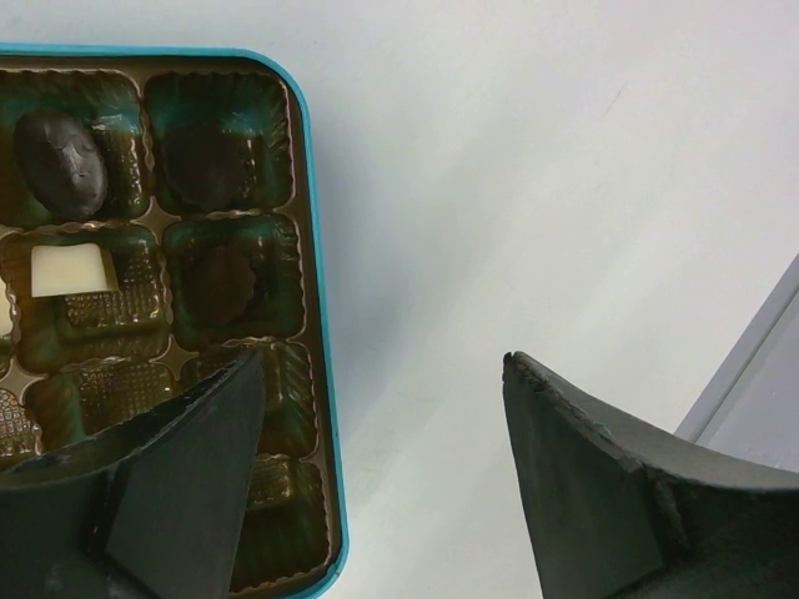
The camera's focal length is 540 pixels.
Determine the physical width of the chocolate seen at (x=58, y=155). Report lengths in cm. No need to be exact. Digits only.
2
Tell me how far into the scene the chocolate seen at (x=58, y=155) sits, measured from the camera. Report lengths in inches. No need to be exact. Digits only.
7
